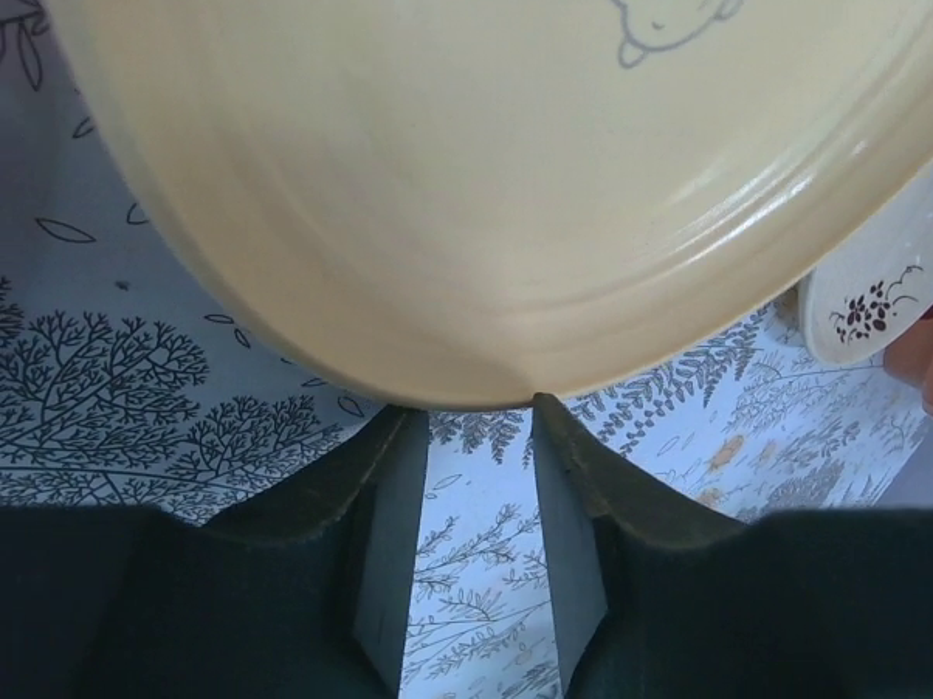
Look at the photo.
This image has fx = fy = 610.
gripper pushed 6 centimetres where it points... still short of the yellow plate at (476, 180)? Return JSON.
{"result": false}
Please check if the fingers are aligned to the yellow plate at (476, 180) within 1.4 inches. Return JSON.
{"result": false}
